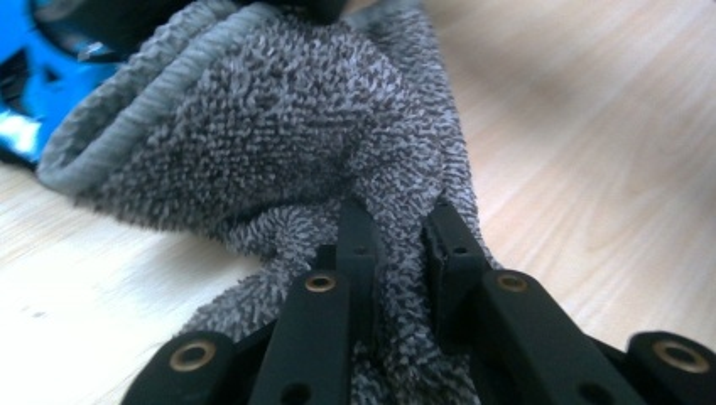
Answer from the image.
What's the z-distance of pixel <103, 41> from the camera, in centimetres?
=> Depth: 7.7cm.
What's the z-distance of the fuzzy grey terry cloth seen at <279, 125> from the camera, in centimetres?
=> Depth: 7.5cm.
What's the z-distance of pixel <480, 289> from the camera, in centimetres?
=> Depth: 7.0cm.
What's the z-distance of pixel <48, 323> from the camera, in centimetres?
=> Depth: 10.0cm.
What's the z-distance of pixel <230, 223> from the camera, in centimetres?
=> Depth: 9.0cm.
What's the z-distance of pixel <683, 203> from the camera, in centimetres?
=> Depth: 18.2cm.
